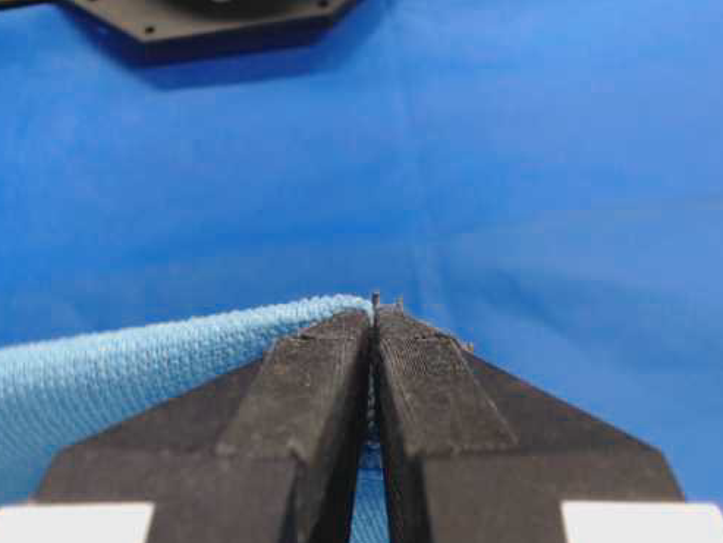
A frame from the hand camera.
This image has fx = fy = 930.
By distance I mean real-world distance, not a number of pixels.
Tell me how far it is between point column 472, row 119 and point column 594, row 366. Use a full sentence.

Point column 472, row 119 and point column 594, row 366 sit about 12.0 cm from each other.

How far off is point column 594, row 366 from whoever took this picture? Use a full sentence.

Seen from the camera, point column 594, row 366 lies at a depth of 32.8 cm.

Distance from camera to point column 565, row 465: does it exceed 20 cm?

No

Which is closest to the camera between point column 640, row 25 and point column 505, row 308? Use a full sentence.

Comparing point column 640, row 25 with point column 505, row 308, the nearer to the camera is point column 505, row 308.

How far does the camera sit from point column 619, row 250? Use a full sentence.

Point column 619, row 250 sits 35.2 cm from the camera.

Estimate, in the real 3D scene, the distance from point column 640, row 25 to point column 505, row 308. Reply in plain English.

Straight-line distance, point column 640, row 25 to point column 505, row 308: 15.5 cm.

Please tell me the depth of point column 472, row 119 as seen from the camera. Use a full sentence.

The picture puts point column 472, row 119 at a depth of 39.1 cm.

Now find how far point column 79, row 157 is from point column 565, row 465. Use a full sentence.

A straight line from point column 565, row 465 to point column 79, row 157 would be 34.5 cm long.

